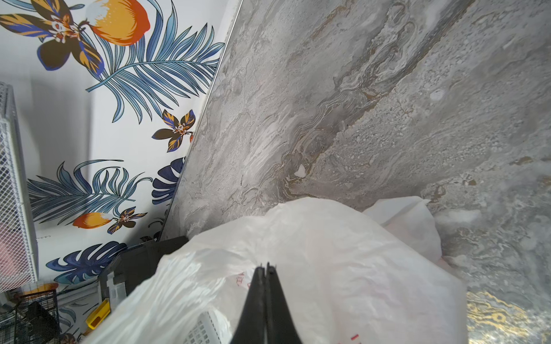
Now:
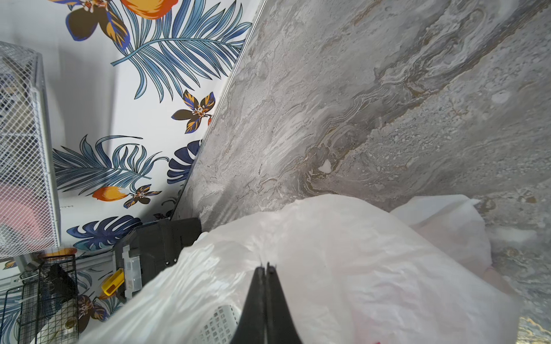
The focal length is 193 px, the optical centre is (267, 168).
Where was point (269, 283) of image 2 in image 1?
on the gripper
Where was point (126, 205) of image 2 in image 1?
[110, 231]
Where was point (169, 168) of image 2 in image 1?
[153, 189]
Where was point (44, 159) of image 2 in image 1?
[16, 189]
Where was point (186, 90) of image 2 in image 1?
[165, 110]
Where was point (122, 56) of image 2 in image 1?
[97, 82]
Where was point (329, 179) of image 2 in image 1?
[304, 182]
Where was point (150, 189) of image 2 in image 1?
[134, 212]
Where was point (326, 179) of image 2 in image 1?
[302, 182]
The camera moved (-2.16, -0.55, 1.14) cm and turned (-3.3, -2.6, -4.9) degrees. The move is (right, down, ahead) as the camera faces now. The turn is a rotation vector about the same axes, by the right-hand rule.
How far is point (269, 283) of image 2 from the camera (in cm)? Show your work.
Same point in image 1: it moves with the camera, so can't triangulate
Estimated depth ≈ 8.0 cm
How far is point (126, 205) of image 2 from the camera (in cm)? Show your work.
Same point in image 1: (110, 231)
Lens distortion: small
With the camera's turn undone = (110, 231) rotated by (3.3, 2.6, 4.9) degrees = (122, 204)
Shift in x = 122 − 126 = -4 px, too small to triangulate
Estimated depth ≈ 66.0 cm
